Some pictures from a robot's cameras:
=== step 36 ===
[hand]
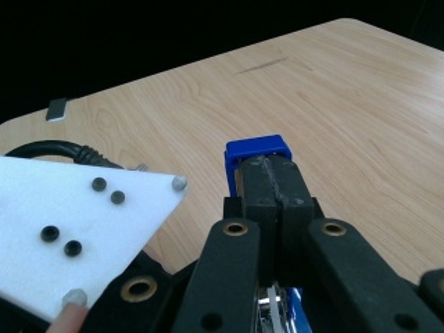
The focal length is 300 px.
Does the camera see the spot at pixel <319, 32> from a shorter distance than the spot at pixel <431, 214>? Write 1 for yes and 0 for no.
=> 0
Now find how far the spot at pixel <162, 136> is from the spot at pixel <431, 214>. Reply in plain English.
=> Between the spot at pixel <431, 214> and the spot at pixel <162, 136>, the distance is 267 mm.
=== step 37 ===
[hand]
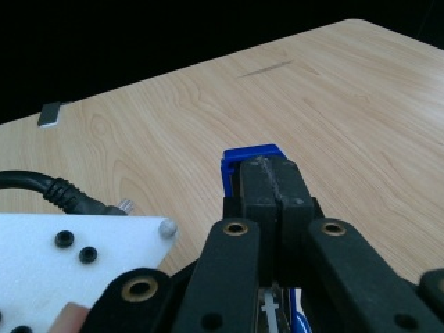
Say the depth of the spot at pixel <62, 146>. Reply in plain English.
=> Seen from the camera, the spot at pixel <62, 146> lies at a depth of 334 mm.
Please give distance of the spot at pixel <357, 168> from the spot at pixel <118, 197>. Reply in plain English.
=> The distance separating the spot at pixel <357, 168> and the spot at pixel <118, 197> is roughly 218 mm.
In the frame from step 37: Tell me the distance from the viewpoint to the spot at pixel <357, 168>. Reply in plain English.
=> From where the picture was taken, the spot at pixel <357, 168> is about 270 mm away.
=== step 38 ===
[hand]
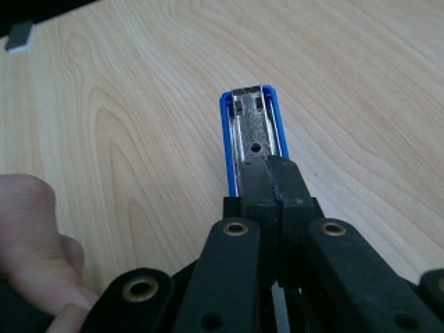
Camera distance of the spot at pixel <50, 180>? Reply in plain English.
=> The distance between the camera and the spot at pixel <50, 180> comes out to 195 mm.
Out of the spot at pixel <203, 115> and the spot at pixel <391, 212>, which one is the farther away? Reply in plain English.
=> Of the spot at pixel <203, 115> and the spot at pixel <391, 212>, the more distant from the viewpoint is the spot at pixel <203, 115>.
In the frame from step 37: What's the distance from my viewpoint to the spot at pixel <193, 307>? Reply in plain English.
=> The spot at pixel <193, 307> lies at roughly 49 mm from the camera.
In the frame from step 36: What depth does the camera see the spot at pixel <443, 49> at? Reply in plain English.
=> The camera depth at the spot at pixel <443, 49> is 1216 mm.
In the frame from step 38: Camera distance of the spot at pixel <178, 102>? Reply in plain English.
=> The spot at pixel <178, 102> lies at roughly 214 mm from the camera.
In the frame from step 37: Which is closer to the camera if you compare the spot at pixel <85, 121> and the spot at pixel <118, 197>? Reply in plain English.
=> Comparing the spot at pixel <85, 121> with the spot at pixel <118, 197>, the nearer to the camera is the spot at pixel <118, 197>.
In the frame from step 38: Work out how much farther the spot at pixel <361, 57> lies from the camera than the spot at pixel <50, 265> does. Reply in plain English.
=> Along the optical axis, the spot at pixel <361, 57> is offset behind the spot at pixel <50, 265> by 119 mm.
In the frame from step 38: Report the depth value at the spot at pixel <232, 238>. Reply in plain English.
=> The range from the camera to the spot at pixel <232, 238> is 69 mm.
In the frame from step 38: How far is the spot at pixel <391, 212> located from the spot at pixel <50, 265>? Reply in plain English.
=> The spot at pixel <391, 212> and the spot at pixel <50, 265> are 140 mm apart.
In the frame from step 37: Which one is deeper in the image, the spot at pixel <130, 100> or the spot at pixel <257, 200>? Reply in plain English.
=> Of the spot at pixel <257, 200> and the spot at pixel <130, 100>, the one sitting further away is the spot at pixel <130, 100>.
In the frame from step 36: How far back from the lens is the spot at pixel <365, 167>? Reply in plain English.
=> Judging by eye, the spot at pixel <365, 167> is 277 mm from the camera.
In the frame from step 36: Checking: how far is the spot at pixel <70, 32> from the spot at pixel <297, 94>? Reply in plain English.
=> The distance separating the spot at pixel <70, 32> and the spot at pixel <297, 94> is roughly 468 mm.
